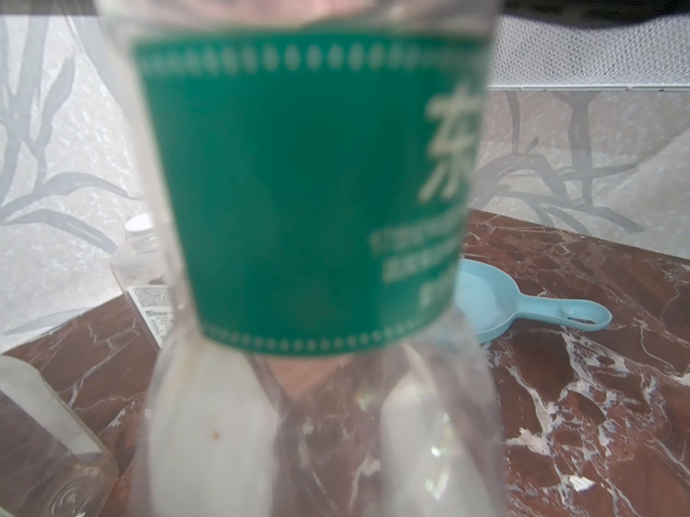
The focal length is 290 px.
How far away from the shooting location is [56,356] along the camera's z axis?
348 mm

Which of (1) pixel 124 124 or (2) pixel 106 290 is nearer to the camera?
(1) pixel 124 124

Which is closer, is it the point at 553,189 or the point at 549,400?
the point at 549,400

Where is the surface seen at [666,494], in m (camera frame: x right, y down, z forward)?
(0.231, 0.159, 0.226)

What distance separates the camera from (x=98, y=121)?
39.6 centimetres

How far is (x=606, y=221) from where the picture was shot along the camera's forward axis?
0.54 meters

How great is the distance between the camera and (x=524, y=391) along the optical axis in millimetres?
291

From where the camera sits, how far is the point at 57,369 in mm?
332

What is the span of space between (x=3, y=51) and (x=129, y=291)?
1.054 feet

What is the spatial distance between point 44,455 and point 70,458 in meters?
0.03

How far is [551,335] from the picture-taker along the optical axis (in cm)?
34.3

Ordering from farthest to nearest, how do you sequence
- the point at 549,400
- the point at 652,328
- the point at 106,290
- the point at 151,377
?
1. the point at 106,290
2. the point at 652,328
3. the point at 151,377
4. the point at 549,400

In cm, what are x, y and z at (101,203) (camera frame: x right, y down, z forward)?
(-38.0, -8.0, 42.4)

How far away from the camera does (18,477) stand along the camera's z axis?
0.17 metres

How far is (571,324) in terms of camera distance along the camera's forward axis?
0.32 m

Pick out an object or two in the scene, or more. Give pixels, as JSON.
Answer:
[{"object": "green-labelled bottle", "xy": [306, 188]}]

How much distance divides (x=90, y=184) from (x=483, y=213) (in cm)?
68.1

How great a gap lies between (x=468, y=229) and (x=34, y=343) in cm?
69.1
